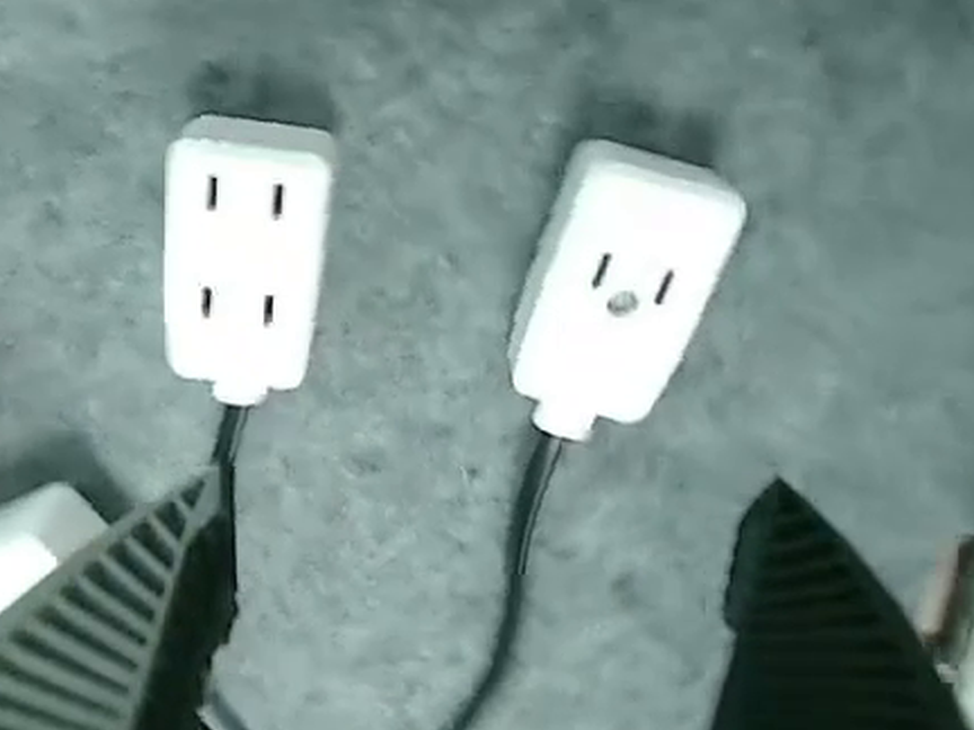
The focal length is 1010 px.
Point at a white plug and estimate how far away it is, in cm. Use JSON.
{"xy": [643, 230], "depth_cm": 18.3}
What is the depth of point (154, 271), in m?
0.215
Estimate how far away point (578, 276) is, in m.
0.187
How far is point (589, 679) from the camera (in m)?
0.243
